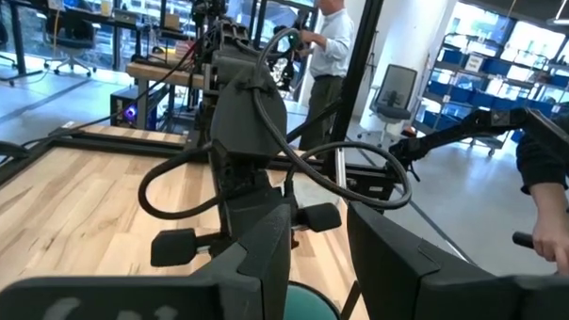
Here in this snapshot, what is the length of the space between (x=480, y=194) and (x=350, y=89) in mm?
3539

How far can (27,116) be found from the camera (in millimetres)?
2601

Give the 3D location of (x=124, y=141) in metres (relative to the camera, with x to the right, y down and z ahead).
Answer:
(-0.420, -0.048, 0.807)

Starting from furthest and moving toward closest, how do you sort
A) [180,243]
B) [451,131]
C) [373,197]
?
[373,197] > [451,131] > [180,243]

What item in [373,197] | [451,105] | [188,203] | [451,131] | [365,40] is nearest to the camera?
[188,203]

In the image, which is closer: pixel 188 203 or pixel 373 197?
pixel 188 203

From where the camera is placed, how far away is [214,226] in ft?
1.926

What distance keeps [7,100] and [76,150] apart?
291.8cm

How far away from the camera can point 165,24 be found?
3.015 metres

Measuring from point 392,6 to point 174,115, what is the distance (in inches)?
125.67

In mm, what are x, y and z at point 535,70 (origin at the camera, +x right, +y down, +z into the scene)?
(3860, -1382, 4584)

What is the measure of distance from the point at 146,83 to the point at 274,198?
6.100 ft

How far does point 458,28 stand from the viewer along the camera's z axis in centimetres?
448.4

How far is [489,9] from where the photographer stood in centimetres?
443.7

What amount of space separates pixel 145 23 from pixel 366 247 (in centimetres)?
394.2

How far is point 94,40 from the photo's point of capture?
12.126 feet

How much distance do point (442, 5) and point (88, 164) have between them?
471.3 centimetres

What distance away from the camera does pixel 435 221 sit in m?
2.713

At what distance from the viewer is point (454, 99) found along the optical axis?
465.3 cm

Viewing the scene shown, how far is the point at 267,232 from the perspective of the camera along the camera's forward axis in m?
0.080

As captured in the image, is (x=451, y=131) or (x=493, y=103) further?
(x=493, y=103)

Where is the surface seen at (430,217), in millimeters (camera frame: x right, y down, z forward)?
(1329, 530, 2745)

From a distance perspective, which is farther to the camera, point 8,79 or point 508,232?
point 8,79
